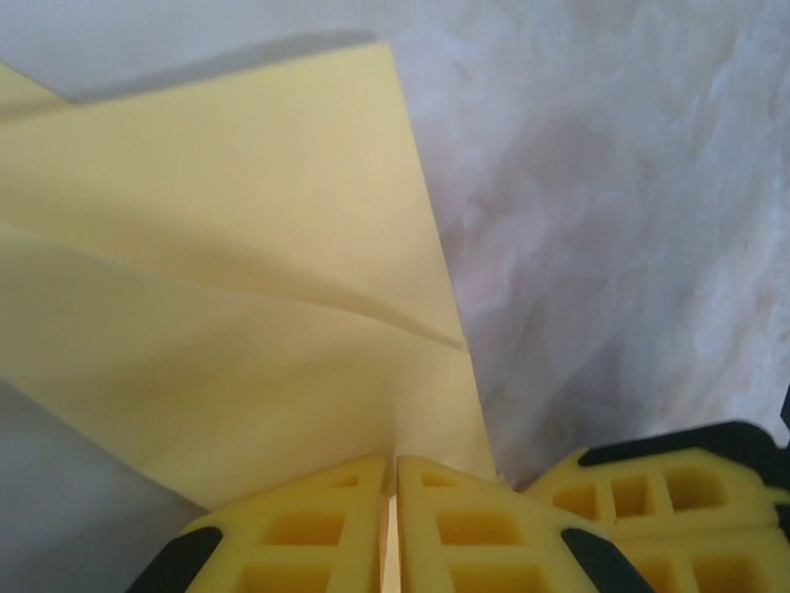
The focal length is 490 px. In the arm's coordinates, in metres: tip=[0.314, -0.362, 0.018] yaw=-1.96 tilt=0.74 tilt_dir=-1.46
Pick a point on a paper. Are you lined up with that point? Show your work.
Paper: pixel (228, 305)
Going straight down, the gripper lands at: (387, 475)
Gap right in the image ≈ -0.031 m
Gap up in the image ≈ 0.036 m
Image right, in the arm's axes = (cos(yaw), sin(yaw)) = (cos(-1.96), sin(-1.96)) = (-0.379, -0.925)
Image up, in the arm's axes = (-sin(yaw), cos(yaw)) = (0.925, -0.379)
Move = gap right × image right + gap up × image up = -0.031 × (-0.379, -0.925) + 0.036 × (0.925, -0.379) = (0.045, 0.015) m
Goal = tip + move = (0.314, -0.362) + (0.045, 0.015) = (0.359, -0.347) m
Distance to move = √(0.045² + 0.015²) = 0.047 m
Lined up (within 0.02 m)? 0.047 ≥ 0.02, so no
